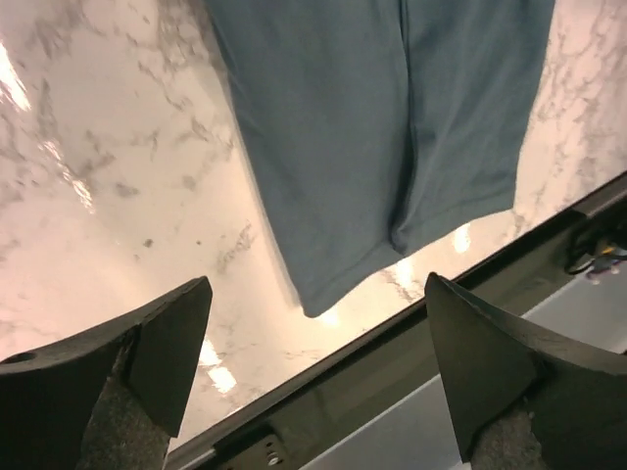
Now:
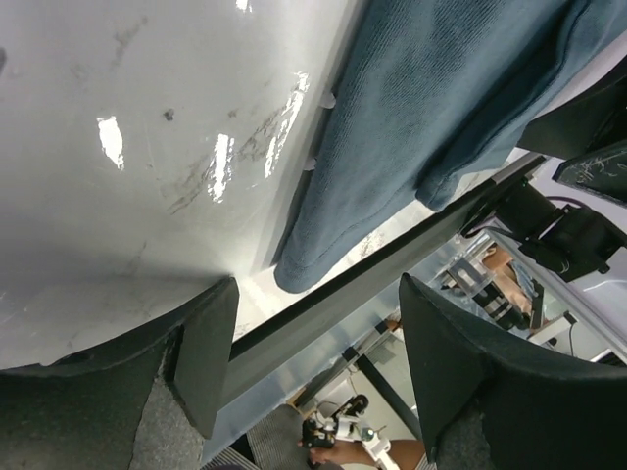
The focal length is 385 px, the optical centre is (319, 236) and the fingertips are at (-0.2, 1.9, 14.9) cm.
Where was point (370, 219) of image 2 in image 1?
[357, 268]
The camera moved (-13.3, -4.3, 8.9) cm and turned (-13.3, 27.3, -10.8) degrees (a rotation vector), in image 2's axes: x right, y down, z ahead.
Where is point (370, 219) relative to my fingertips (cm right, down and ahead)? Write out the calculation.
In image 1: (357, 268)
Lens distortion: small
With the camera's turn undone = (357, 268) rotated by (13.3, -27.3, 10.8) degrees = (168, 164)
Shift in x = 168 − 370 = -202 px
Pixels from centre = 168 − 319 = -151 px
Depth = (focal length × move right − pixels from centre × move ahead) ÷ shift = (385 × (-13.3) − (-151) × 8.9) ÷ (-202) = (-5120.5 − (-1343.9)) ÷ (-202) = -3776.6 ÷ (-202) = 18.7 cm
Right of the camera = (x − centre x) × depth ÷ focal length = (370 − 319) × 18.7 ÷ 385 = 2.5 cm
Down from the camera = (y − centre y) × depth ÷ focal length = (219 − 236) × 18.7 ÷ 385 = -0.8 cm
Offset = (right, down, depth) − fingertips = (2.5, -0.8, 18.7) − (-0.2, 1.9, 14.9) = (2.7, -2.7, 3.8) cm
If I closed now, would that point be between the fingertips? no
